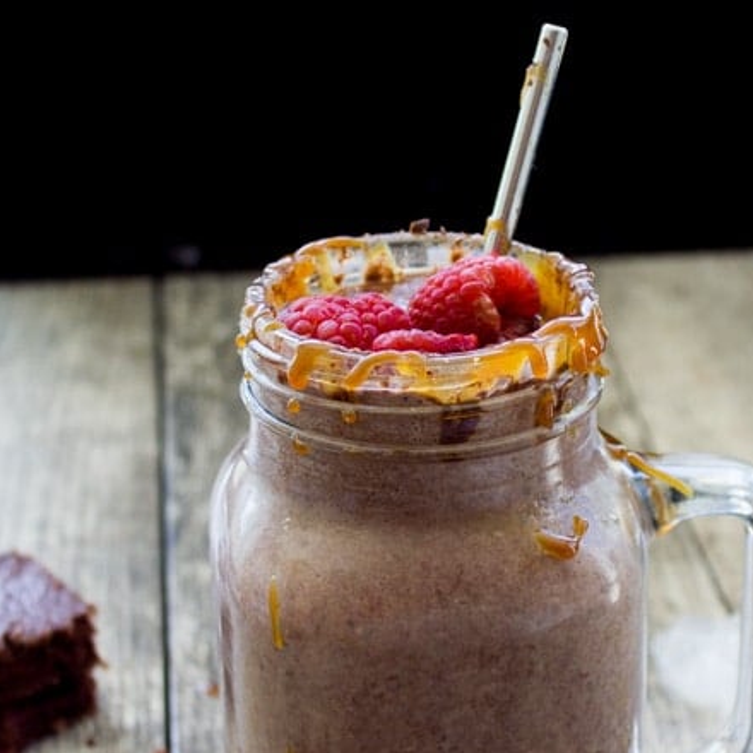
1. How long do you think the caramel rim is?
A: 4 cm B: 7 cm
B
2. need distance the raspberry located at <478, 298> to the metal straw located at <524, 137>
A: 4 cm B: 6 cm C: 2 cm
A
